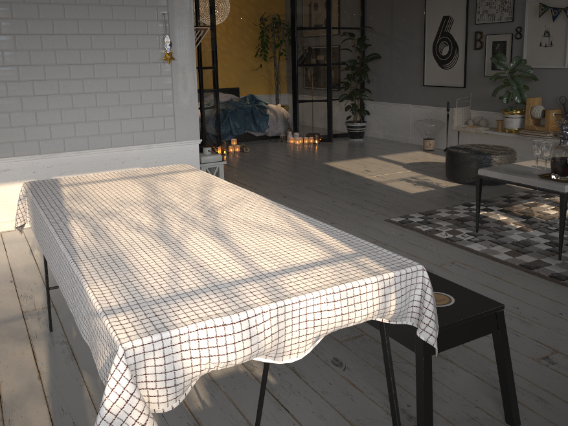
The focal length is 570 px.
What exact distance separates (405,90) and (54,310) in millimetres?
6722

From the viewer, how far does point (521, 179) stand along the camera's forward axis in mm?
3849

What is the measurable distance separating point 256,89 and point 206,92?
3.71m

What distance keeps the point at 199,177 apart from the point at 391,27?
688cm

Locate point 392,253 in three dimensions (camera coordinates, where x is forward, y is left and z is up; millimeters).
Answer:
(1642, -309, -115)

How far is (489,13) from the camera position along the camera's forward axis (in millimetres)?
7018

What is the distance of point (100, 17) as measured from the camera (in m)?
4.69

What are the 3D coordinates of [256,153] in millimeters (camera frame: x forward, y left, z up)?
(8188, 390, 860)

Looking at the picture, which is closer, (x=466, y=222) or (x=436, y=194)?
(x=466, y=222)

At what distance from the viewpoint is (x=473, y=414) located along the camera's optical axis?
222 centimetres

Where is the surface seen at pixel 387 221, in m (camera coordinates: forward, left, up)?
(4.70, -0.85, -0.07)

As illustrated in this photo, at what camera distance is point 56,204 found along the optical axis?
2313 mm

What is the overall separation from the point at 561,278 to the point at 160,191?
2415mm

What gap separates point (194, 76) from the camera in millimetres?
5199

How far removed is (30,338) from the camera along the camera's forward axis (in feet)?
9.62

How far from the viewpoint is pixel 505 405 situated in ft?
7.01

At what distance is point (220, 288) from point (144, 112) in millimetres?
3919

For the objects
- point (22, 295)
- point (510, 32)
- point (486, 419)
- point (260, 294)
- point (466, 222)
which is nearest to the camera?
point (260, 294)

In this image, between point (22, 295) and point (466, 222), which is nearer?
point (22, 295)

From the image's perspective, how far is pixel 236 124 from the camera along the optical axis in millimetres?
8987

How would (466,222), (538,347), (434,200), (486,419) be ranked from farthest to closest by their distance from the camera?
(434,200)
(466,222)
(538,347)
(486,419)

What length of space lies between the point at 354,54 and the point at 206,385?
306 inches

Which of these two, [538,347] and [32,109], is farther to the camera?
[32,109]
